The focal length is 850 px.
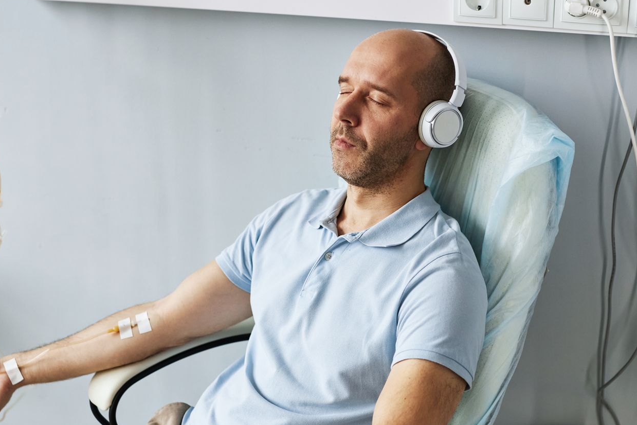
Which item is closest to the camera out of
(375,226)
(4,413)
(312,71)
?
(375,226)

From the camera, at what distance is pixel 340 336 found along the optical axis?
1374mm

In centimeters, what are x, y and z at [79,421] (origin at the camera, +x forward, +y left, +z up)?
(206, 58, -51)

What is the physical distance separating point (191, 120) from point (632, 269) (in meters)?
0.93

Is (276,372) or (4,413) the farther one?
(4,413)

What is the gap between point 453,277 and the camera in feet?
4.26

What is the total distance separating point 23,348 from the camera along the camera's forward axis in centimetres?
203

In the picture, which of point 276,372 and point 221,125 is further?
point 221,125

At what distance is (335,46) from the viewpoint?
5.44 feet

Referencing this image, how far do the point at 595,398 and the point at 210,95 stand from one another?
3.28ft

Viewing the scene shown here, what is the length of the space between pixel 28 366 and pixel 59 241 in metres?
0.42

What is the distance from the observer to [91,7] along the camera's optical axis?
176cm

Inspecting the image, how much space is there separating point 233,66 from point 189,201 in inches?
12.3

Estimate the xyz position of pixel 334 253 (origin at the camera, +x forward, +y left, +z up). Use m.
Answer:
(1.45, -0.03, -0.07)

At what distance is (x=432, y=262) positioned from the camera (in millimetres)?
1331

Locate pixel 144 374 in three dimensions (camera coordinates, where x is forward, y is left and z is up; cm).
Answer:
(152, 31, -29)

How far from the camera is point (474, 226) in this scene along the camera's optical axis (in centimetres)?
145

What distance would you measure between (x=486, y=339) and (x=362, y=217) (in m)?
0.31

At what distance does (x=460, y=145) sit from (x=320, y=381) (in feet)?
1.58

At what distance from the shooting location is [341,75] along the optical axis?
148 centimetres

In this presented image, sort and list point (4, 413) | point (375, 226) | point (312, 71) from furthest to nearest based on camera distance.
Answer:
1. point (4, 413)
2. point (312, 71)
3. point (375, 226)

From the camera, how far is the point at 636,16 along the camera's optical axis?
1449 millimetres
